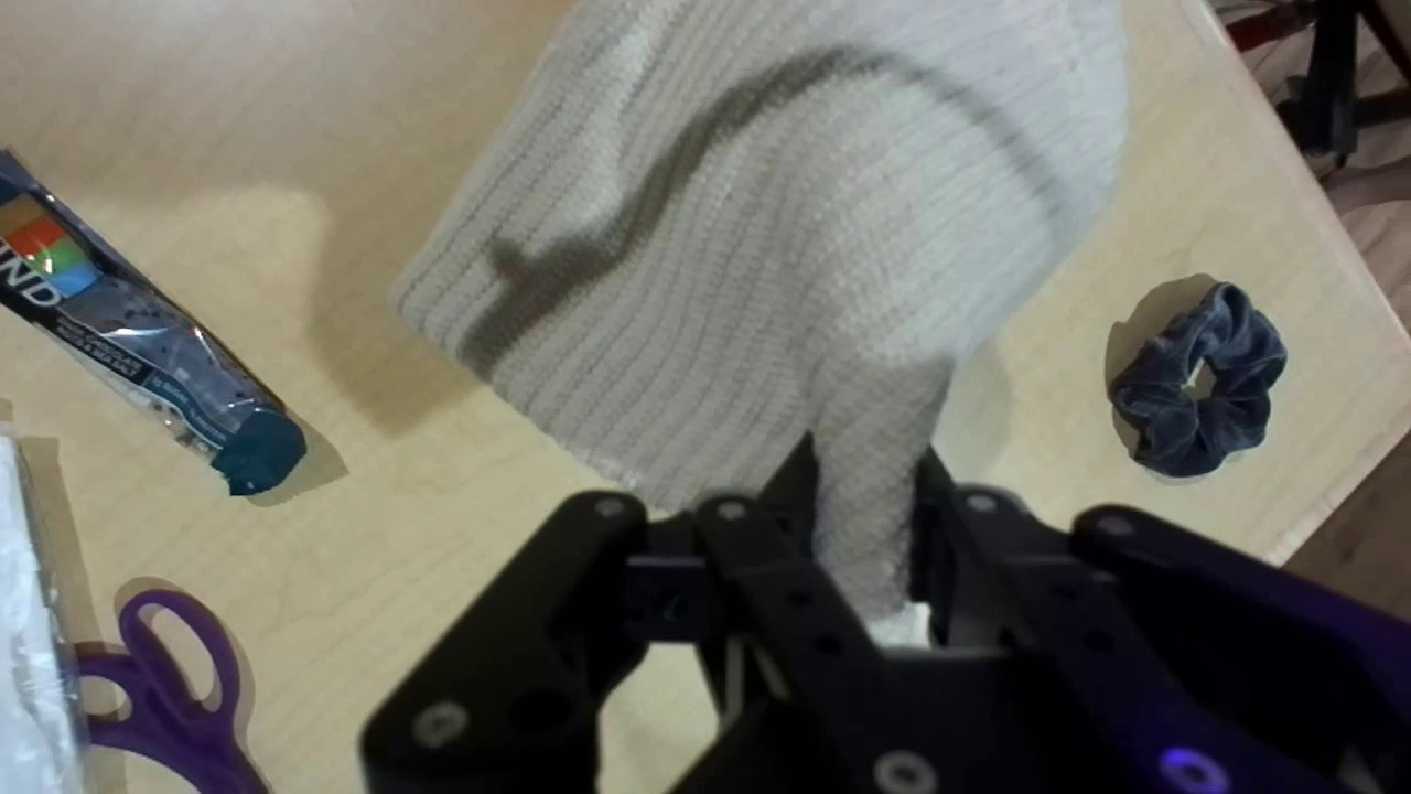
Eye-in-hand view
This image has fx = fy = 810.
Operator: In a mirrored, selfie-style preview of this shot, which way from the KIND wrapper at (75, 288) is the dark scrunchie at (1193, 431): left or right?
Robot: Left
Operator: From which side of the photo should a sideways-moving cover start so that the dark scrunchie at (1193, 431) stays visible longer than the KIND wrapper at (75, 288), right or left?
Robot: Left
